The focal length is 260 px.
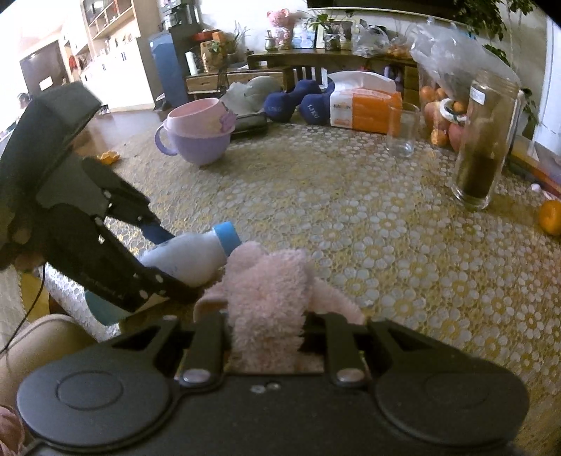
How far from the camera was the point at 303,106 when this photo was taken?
1.473 feet

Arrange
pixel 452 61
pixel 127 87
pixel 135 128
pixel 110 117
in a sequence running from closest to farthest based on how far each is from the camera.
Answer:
pixel 452 61 → pixel 135 128 → pixel 127 87 → pixel 110 117

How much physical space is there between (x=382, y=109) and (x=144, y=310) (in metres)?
0.456

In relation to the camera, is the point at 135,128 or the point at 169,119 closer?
the point at 169,119

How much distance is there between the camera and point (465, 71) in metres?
0.238

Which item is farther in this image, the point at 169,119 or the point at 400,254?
the point at 169,119

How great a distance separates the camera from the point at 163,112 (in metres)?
2.455

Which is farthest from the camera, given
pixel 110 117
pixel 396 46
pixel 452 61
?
pixel 110 117

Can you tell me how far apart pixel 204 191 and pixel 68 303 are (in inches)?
9.61

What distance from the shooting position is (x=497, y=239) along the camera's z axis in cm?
22.7

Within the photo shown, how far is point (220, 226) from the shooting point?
0.228m

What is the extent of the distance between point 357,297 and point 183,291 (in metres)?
0.147

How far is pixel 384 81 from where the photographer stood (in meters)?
0.367

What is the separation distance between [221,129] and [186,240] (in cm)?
21.1

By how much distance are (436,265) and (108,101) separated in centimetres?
461.0

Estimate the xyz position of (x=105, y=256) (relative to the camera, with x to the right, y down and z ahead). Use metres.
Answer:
(-0.113, 0.011, 0.147)

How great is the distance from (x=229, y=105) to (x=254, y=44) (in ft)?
6.234

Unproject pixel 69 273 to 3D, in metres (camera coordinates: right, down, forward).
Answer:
(-0.134, 0.023, 0.132)

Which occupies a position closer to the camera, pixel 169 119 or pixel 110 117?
pixel 169 119

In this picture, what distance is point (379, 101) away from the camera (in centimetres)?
37.7

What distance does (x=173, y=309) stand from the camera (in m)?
0.225

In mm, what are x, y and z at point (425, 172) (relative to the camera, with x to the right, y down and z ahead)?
(221, -98, 329)

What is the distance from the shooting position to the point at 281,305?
0.095 m
